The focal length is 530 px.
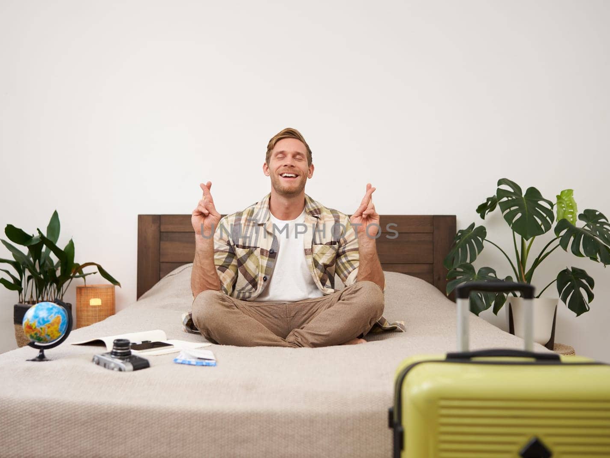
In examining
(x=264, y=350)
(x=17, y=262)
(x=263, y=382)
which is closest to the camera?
(x=263, y=382)

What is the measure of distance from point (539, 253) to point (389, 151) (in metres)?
0.97

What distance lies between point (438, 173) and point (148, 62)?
1.71 m

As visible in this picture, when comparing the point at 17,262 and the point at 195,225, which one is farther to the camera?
the point at 17,262

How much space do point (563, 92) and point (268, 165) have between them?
1780 millimetres

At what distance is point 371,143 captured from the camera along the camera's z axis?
289 centimetres

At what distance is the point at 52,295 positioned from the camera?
276 centimetres

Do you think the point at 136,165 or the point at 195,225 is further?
the point at 136,165

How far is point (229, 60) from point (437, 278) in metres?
1.65

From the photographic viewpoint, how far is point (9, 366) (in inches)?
50.8

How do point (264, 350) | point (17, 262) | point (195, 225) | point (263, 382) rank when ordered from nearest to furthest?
point (263, 382) < point (264, 350) < point (195, 225) < point (17, 262)

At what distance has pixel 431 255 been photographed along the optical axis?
2832 mm

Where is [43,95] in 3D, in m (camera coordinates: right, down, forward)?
(-1.46, -0.74, 2.91)

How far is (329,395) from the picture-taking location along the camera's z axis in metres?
1.12

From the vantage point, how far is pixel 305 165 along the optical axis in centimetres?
210

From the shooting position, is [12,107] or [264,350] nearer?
[264,350]

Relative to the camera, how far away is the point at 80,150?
9.50 ft

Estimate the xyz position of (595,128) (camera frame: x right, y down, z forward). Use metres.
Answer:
(1.58, -0.54, 2.88)

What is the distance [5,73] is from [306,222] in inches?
80.7

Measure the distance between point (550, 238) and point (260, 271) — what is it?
170 cm

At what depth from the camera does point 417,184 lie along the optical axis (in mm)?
2880

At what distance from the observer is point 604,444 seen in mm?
827

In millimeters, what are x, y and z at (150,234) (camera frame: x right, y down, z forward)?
(-832, 30, 2829)
